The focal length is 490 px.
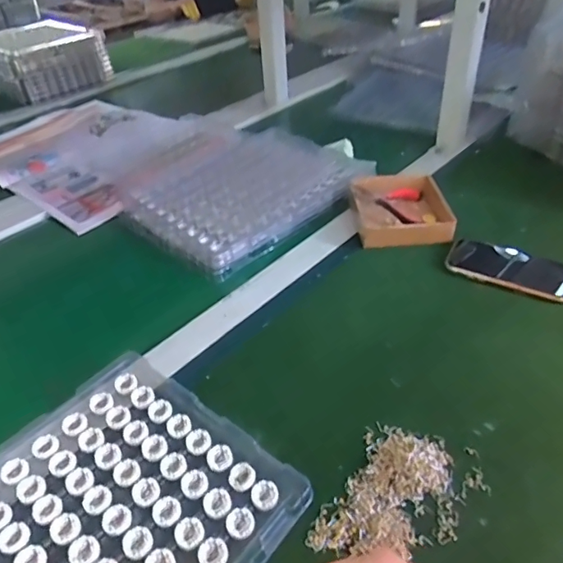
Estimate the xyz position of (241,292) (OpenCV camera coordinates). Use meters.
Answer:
(-0.053, 0.015, 0.654)

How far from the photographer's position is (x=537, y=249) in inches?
39.63

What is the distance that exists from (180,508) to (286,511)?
0.092m

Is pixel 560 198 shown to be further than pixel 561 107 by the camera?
Yes

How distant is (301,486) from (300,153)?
0.628 meters

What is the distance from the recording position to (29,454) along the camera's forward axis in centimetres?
46.9

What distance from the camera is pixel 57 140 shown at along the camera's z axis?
110.7cm

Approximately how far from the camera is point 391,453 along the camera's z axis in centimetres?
45.5

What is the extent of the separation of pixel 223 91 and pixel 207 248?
118.5 cm

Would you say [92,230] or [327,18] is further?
[327,18]

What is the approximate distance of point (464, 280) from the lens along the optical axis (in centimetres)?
64.8

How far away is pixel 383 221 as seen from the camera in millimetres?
759

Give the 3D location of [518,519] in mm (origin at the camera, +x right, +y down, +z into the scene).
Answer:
(201, 202, 418)

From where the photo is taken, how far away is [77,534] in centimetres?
41.1

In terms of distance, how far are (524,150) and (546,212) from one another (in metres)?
0.128

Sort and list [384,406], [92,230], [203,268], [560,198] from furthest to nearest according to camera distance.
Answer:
[560,198] > [92,230] > [203,268] > [384,406]

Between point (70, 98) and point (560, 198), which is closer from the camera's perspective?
point (560, 198)

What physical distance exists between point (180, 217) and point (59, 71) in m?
0.890

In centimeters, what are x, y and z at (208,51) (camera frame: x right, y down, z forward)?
(-24.9, -79.0, 169.0)

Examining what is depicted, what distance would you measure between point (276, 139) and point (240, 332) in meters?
0.488

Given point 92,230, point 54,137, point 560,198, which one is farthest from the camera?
point 54,137

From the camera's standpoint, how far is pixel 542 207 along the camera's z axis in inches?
37.65

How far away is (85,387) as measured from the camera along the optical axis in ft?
1.742
